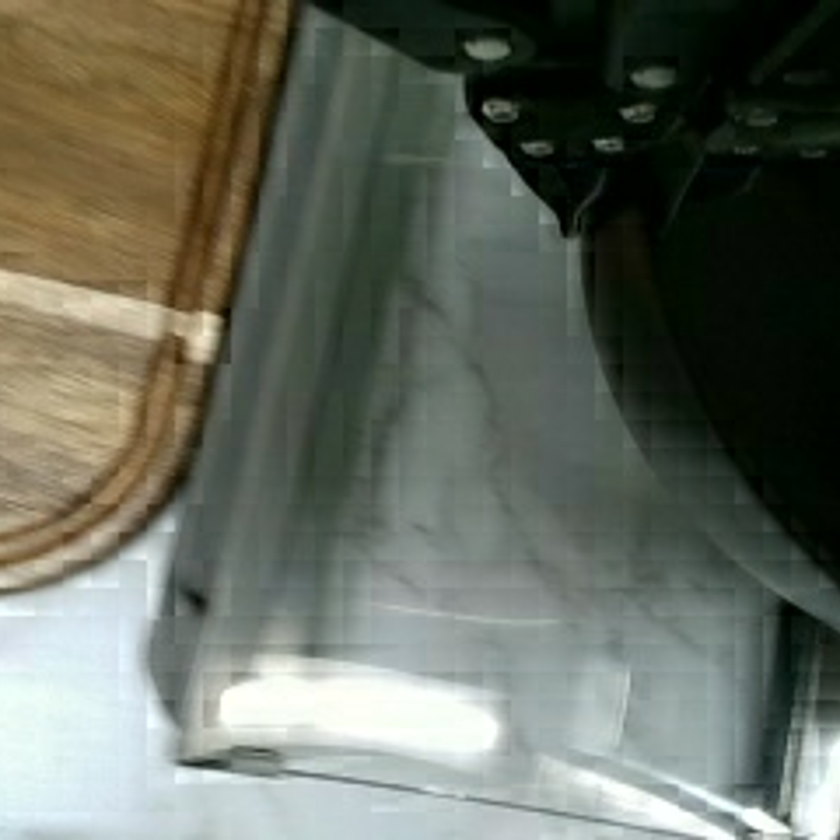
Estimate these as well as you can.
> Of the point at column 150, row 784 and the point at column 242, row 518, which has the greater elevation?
the point at column 242, row 518
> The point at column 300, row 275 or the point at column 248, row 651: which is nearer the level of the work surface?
the point at column 300, row 275
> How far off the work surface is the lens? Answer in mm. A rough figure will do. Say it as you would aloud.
three hundred thirteen millimetres
